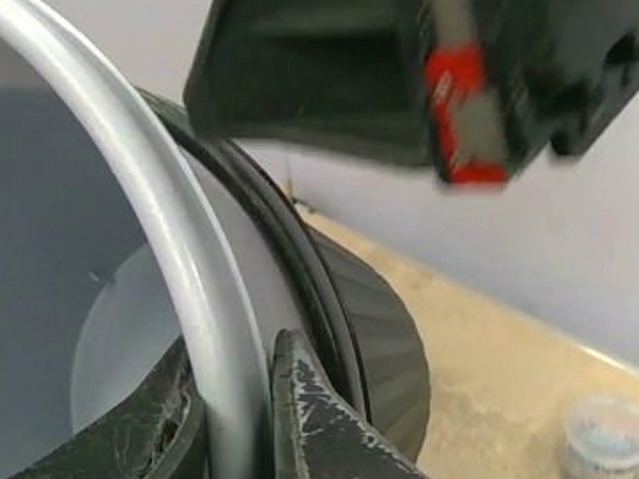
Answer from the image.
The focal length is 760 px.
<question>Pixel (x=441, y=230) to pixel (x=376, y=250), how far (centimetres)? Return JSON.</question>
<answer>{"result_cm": 7.2}</answer>
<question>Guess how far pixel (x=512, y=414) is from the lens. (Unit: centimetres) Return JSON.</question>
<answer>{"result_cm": 62.6}</answer>
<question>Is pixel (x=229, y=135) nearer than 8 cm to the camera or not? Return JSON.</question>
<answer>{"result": false}</answer>
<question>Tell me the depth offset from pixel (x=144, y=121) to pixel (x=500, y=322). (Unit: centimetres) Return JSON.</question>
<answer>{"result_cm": 58.3}</answer>
